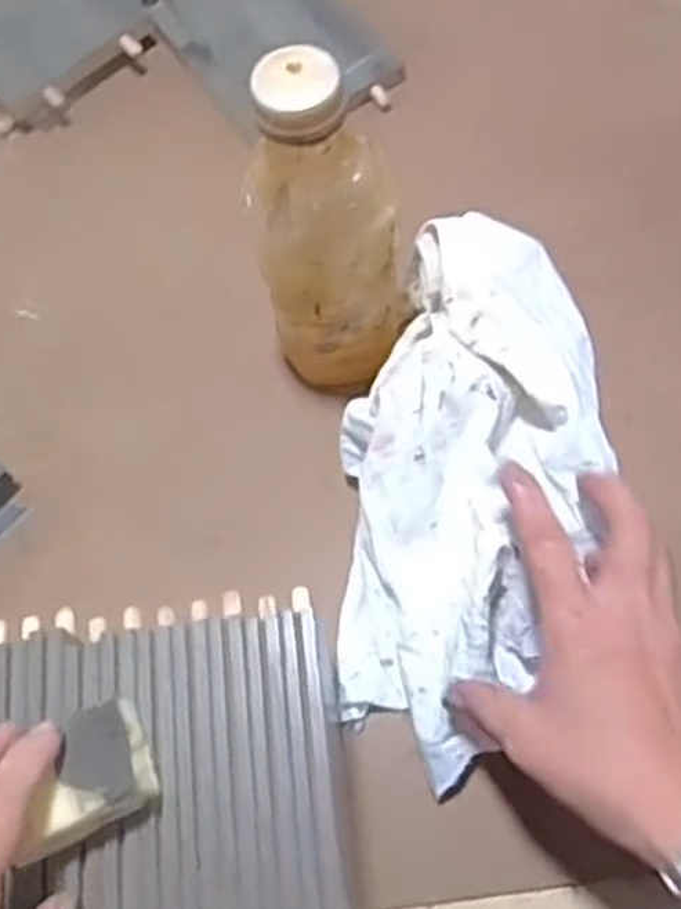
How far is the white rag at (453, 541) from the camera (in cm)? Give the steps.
Endpoints: (539, 240), (342, 720)
True size ≈ 26.7 cm
Size in pixels = √((539 − 342)² + (720 − 240)²) = 519 px
Focal length ≈ 1010 px
Distance = focal length × true size ÷ size in pixels = 1010 × 26.7 ÷ 519 = 52.0 cm
